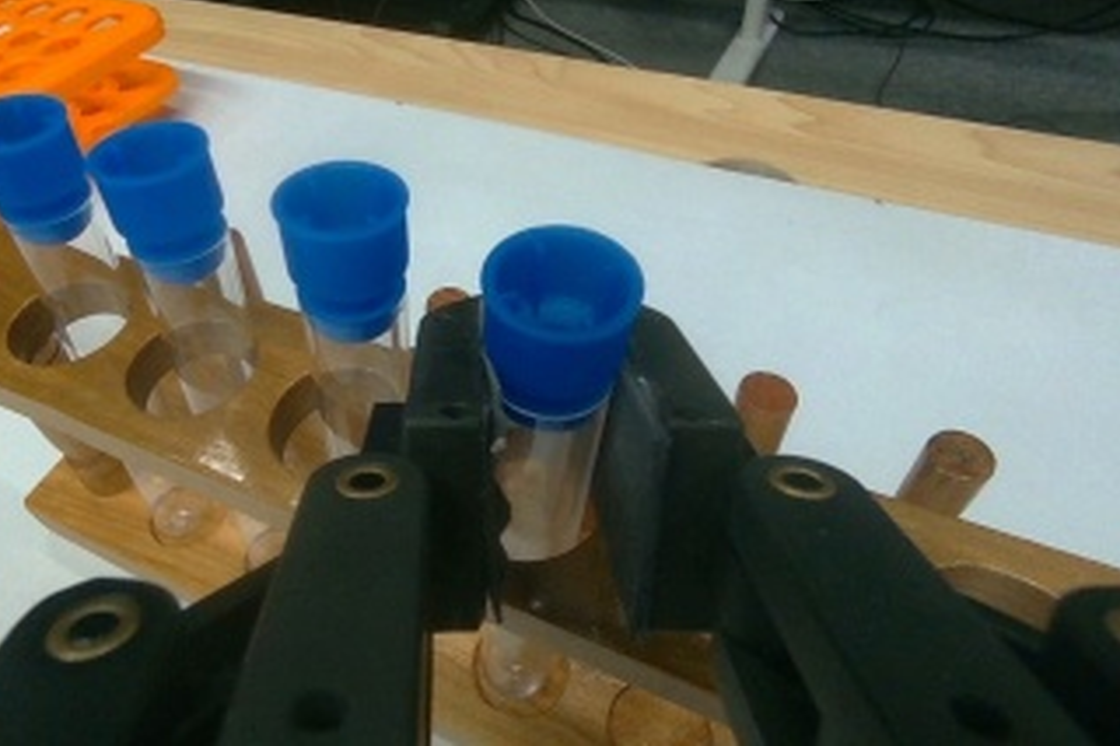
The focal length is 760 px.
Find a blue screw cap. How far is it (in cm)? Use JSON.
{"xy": [15, 141], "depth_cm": 11.5}
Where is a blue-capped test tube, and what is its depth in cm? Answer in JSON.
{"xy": [337, 204], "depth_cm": 8.3}
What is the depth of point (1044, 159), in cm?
30.7
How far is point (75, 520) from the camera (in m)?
0.192
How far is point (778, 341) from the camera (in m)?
0.231
